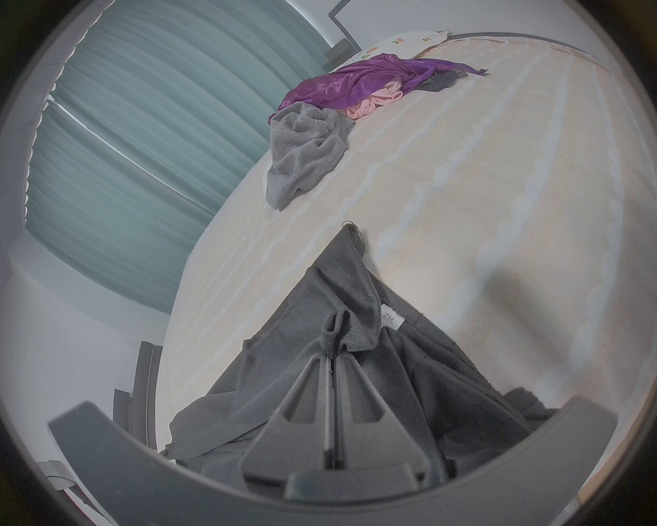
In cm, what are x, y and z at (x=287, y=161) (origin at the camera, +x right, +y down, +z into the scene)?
(-6.7, -16.6, 26.3)

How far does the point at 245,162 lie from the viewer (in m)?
1.23

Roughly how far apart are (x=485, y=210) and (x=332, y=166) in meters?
0.23

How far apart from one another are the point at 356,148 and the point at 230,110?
53.99 inches

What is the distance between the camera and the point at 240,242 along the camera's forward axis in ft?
1.29

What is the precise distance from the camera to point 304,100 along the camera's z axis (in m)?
0.27

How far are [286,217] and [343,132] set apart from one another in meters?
0.21

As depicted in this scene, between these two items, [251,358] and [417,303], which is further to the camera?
[251,358]

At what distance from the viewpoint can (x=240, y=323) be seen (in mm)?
241

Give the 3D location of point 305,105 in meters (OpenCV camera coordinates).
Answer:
(-0.042, -0.285, 0.255)

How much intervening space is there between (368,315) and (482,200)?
0.412ft

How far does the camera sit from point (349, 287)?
13.4cm

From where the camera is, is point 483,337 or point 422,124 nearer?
point 483,337

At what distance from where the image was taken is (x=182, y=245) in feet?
4.79

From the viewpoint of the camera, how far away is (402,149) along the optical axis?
7.41 inches

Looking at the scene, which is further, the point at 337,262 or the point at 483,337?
the point at 337,262

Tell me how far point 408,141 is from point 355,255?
0.18 m

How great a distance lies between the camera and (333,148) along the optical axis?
0.26 meters

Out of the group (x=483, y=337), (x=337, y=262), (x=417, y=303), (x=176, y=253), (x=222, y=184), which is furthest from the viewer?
(x=176, y=253)

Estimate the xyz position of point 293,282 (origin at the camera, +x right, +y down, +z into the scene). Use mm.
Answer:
(-40, 22, 203)

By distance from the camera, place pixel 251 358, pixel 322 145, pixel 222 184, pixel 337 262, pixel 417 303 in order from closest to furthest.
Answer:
pixel 417 303, pixel 337 262, pixel 251 358, pixel 322 145, pixel 222 184

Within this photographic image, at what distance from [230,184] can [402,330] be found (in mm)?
1618

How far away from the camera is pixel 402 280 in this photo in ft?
0.41
